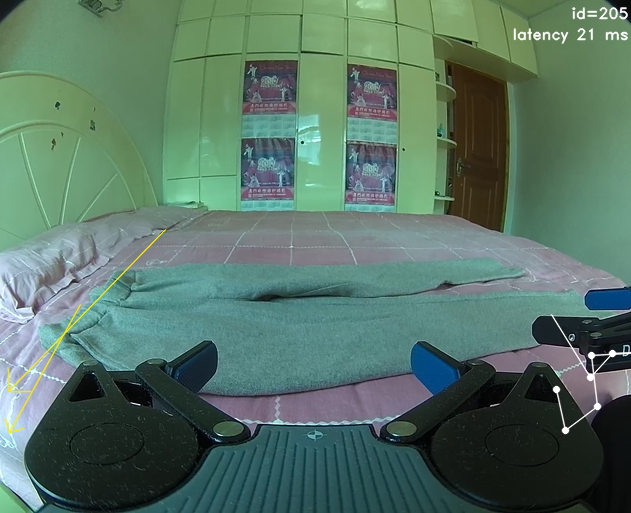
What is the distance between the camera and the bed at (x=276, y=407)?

Approximately 23 cm.

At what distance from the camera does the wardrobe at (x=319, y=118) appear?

189 cm, roughly.

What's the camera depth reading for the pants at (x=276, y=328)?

Estimated at 36 cm.

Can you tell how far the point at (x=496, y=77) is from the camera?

It's 219 cm away.

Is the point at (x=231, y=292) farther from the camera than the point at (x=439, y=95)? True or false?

False

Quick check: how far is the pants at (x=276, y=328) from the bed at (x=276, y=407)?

13 cm

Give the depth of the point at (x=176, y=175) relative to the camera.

About 191 cm.

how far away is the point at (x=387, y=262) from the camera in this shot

68 cm.

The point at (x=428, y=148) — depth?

Its depth is about 202 cm.

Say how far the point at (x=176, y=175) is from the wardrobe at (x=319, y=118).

Roughly 111 cm.

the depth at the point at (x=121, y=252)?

Looks like 70 cm.

